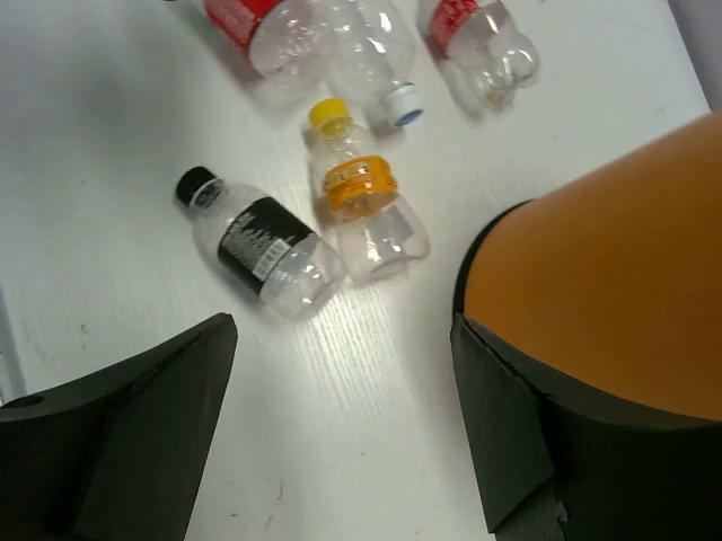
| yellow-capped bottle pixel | 363,197 |
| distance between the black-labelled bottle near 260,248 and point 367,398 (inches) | 5.9 |
